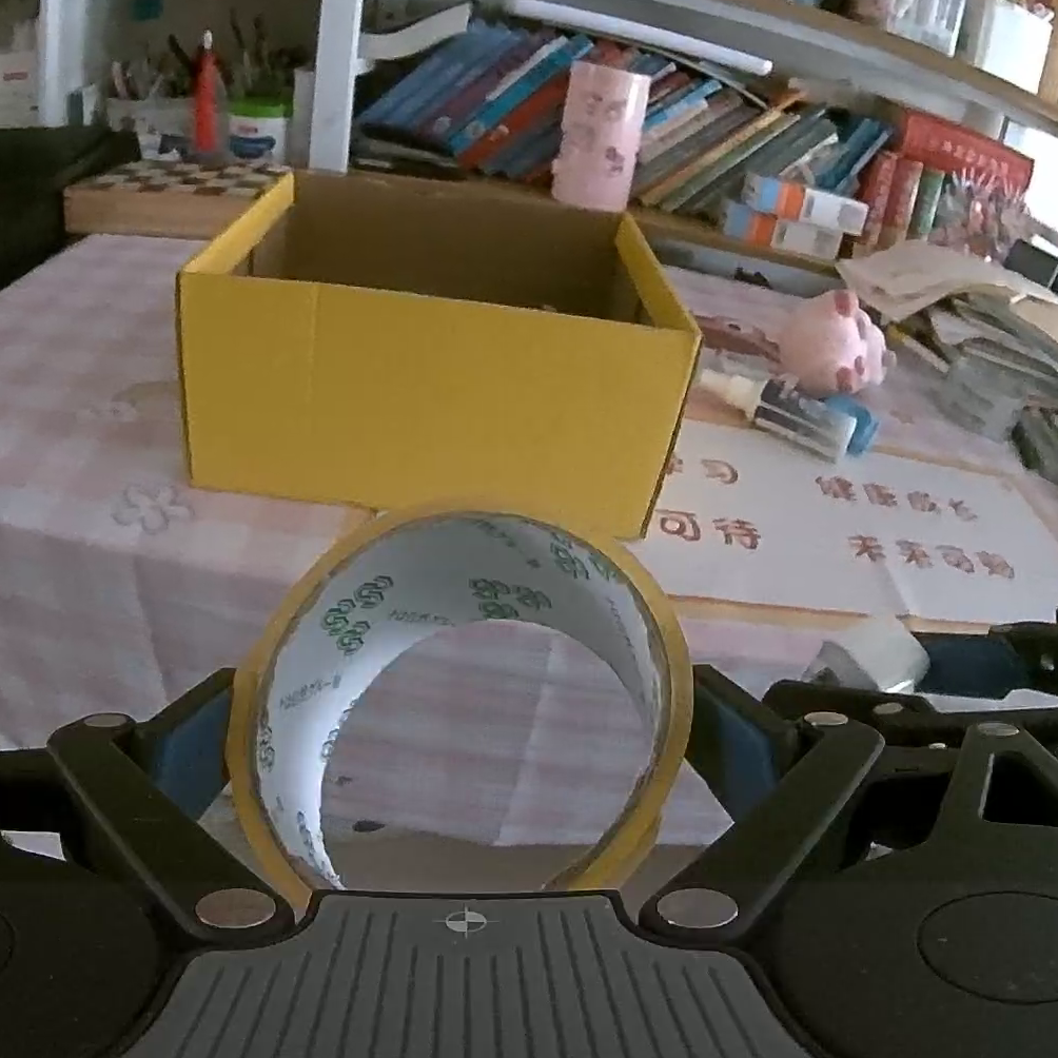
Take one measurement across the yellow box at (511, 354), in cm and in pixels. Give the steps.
Actual size ≈ 23.7 cm
Opposite edges: (178, 315), (691, 376)
Size in the image = √((691 - 178)² + (376 - 315)²) = 517 px
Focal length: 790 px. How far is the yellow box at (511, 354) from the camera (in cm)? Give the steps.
Distance = focal length · actual size / size in the image = 790 · 23.7 / 517 = 36.2 cm
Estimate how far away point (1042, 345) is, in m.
0.645
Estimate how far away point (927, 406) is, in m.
0.638
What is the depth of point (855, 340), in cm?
56.1
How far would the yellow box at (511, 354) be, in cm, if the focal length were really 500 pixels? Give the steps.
Distance = focal length · actual size / size in the image = 500 · 23.7 / 517 = 22.9 cm
